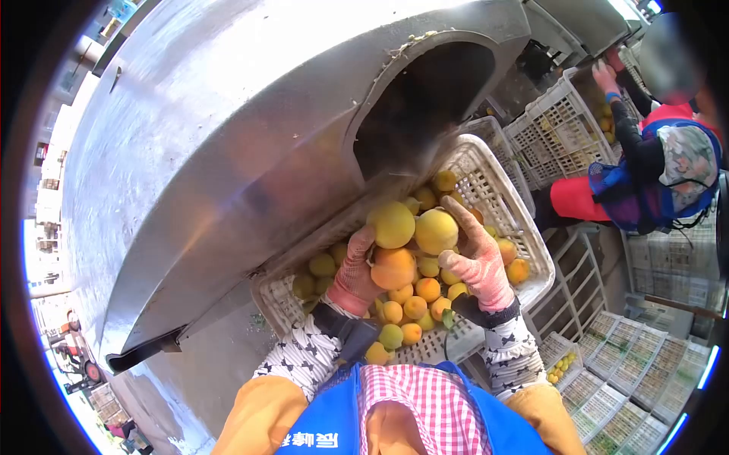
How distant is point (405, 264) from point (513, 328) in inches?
7.58

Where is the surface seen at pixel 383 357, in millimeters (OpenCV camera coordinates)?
(6, 282, 469)

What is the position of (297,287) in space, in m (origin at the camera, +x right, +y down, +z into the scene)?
(-0.195, 0.132, 0.512)

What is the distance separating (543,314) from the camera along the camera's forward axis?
1.358m

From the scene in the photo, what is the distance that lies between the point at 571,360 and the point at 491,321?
158.2cm

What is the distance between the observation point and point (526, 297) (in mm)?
401

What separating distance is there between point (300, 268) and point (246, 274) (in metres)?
0.242

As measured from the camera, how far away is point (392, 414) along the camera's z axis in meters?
0.184

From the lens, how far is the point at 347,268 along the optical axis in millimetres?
304

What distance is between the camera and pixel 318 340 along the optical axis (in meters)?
0.295

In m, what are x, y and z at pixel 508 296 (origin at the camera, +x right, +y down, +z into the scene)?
(0.180, 0.091, 0.285)

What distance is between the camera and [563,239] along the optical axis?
130.5 centimetres

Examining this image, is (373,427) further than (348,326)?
No

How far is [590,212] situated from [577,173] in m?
0.158

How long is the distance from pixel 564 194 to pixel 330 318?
2.799ft

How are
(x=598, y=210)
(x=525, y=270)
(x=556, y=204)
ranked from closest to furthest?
1. (x=525, y=270)
2. (x=598, y=210)
3. (x=556, y=204)

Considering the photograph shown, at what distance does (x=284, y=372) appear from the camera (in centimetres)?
26.9

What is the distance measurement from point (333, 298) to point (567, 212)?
0.819 meters

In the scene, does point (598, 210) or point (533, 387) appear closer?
point (533, 387)

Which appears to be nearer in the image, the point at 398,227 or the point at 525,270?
the point at 398,227

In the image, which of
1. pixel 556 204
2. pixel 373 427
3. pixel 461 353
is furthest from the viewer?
pixel 556 204

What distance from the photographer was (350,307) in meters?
0.316

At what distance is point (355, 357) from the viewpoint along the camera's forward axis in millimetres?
294
